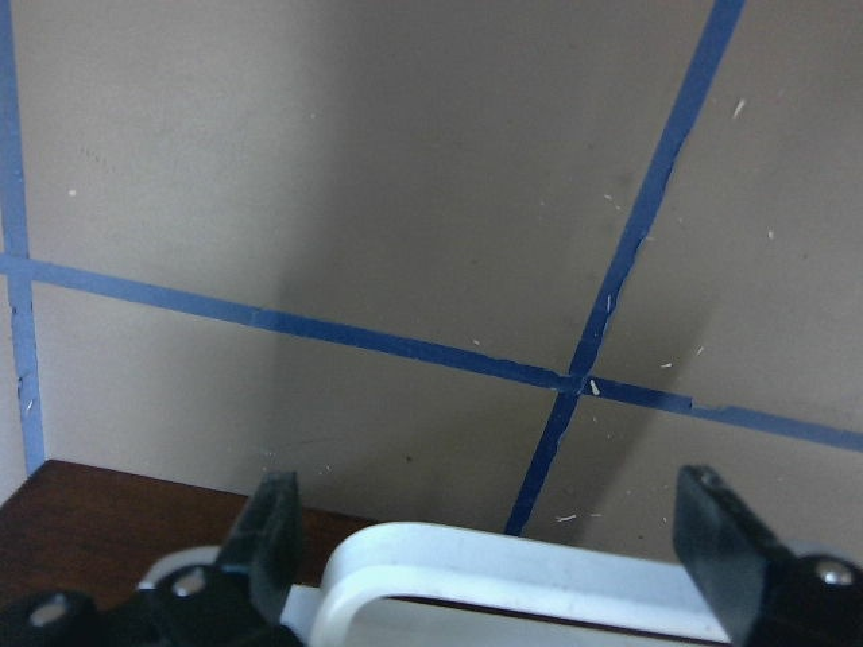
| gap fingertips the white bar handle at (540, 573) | 33 millimetres |
